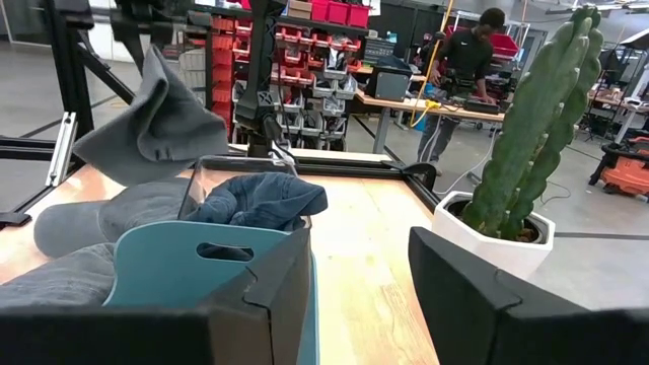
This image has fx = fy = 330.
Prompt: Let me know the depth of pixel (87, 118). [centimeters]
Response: 66.0 centimetres

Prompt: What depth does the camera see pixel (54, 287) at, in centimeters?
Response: 29.9 centimetres

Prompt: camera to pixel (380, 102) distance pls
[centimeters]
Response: 236.7 centimetres

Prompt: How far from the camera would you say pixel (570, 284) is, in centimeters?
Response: 201.7 centimetres

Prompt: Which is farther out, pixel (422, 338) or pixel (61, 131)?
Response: pixel (61, 131)

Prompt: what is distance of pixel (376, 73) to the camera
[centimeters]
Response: 236.6 centimetres

